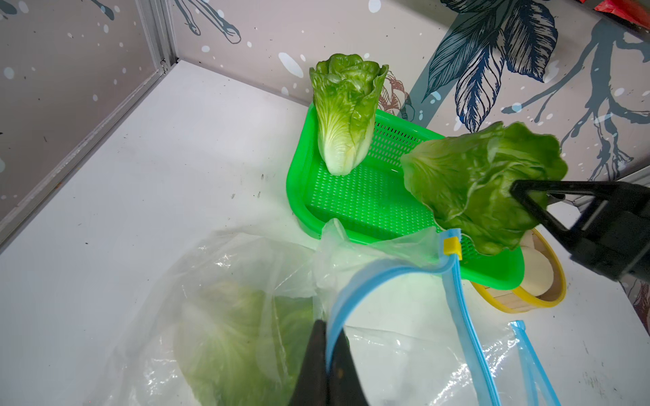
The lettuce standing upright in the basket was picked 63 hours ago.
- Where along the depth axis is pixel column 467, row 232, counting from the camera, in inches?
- Approx. 10.6 in
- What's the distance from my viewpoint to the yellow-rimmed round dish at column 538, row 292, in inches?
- Approx. 14.5 in
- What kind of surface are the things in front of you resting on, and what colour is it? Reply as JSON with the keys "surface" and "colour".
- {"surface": "tabletop", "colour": "white"}
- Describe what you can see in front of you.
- A plastic basket holds a head of lettuce, and a dark gripper on the right is holding another leafy piece over it. Nearer to you are clear plastic bags, one with something leafy inside, and a round container sits partly behind the basket. Patterned panels with leaf and branch designs stand behind it all.
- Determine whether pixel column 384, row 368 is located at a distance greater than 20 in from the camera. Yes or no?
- No
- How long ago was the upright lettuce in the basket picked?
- It was picked 63 hours ago.
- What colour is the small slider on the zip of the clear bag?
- The slider is yellow.
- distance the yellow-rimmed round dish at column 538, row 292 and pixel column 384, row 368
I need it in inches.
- Approx. 11.1 in
